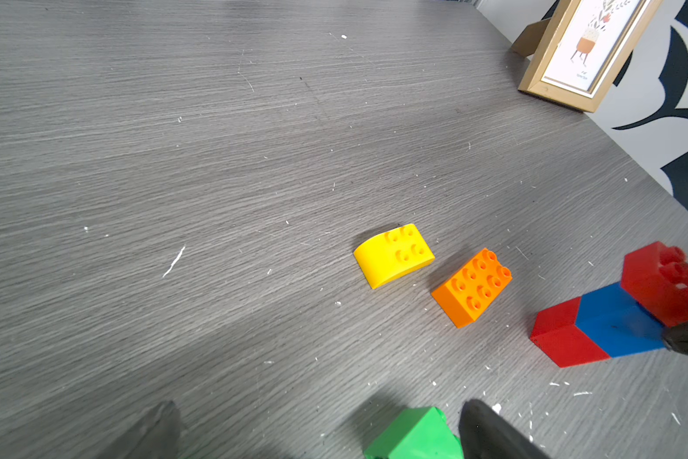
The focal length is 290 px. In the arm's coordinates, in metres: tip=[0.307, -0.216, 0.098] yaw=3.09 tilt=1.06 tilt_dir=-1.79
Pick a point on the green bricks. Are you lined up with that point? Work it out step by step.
Green bricks: pixel (417, 454)
Where the gripper would land, going straight down: (273, 433)
Error right in the image ≈ 0.069 m
Error up in the image ≈ -0.009 m
Image right, in the arm's axes = (cos(yaw), sin(yaw)) = (cos(3.09), sin(3.09)) = (-0.999, 0.052)
Image up, in the arm's axes = (-sin(yaw), cos(yaw)) = (-0.052, -0.999)
Move = error right · image right + error up · image up = 0.069 · (-0.999, 0.052) + (-0.009) · (-0.052, -0.999) = (-0.068, 0.013) m
New position = tip + move = (0.307, -0.216) + (-0.068, 0.013) = (0.239, -0.203) m
Distance to move = √((-0.068)² + 0.013²) = 0.069 m
Lined up (within 0.02 m)? 0.069 ≥ 0.02, so no
